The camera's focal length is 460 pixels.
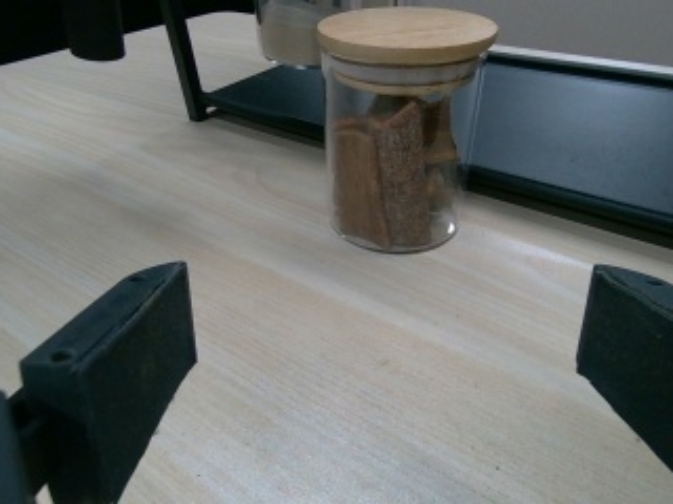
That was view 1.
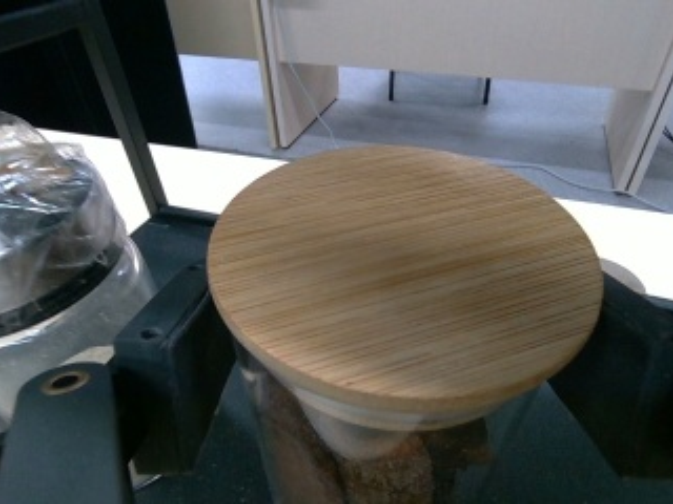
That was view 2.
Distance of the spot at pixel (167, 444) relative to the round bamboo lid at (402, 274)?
roughly 42 millimetres
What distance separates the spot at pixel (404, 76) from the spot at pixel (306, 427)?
Just about 2408 millimetres.
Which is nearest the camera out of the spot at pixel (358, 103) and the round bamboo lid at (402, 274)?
The round bamboo lid at (402, 274) is closest.
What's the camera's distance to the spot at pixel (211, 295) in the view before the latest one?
Around 186 millimetres.
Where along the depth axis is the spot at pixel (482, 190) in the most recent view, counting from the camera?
Roughly 77 millimetres from the viewpoint.
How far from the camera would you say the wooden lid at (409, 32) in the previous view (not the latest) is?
Somewhere near 163 millimetres.
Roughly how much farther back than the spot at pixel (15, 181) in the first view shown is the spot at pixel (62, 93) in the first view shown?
It's 120 millimetres farther away.
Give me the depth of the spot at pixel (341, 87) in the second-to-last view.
170 millimetres from the camera.
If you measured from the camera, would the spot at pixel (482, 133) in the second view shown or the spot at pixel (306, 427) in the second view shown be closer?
Pretty sure it's the spot at pixel (306, 427) in the second view shown.
